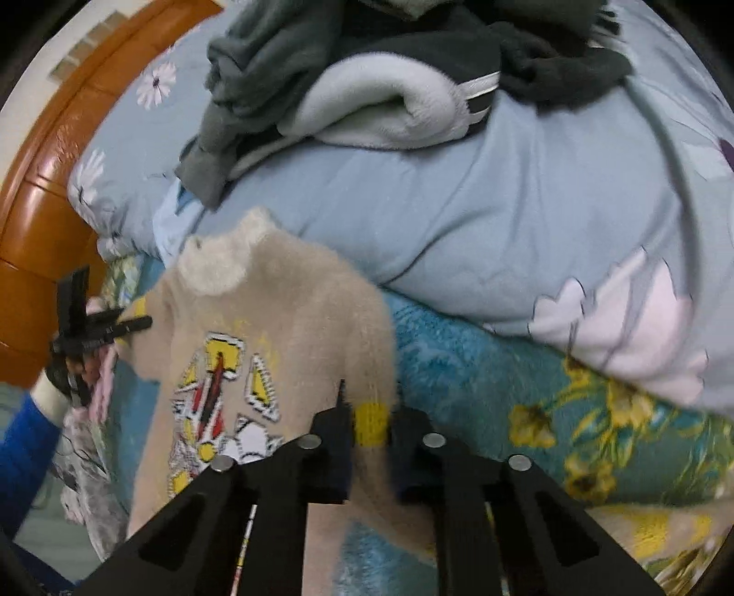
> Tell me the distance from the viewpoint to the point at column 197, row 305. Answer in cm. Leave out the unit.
23
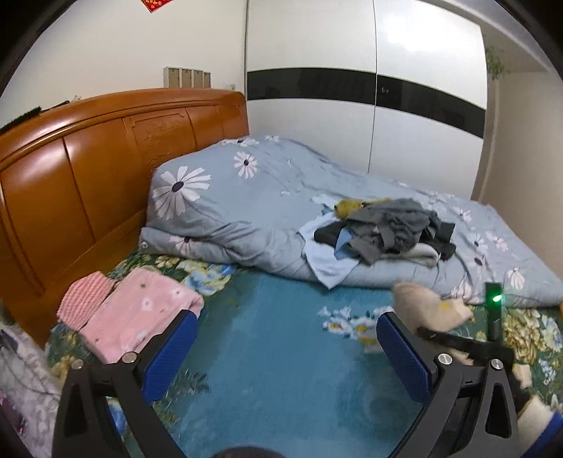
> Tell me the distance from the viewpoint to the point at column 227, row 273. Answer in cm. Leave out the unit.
61
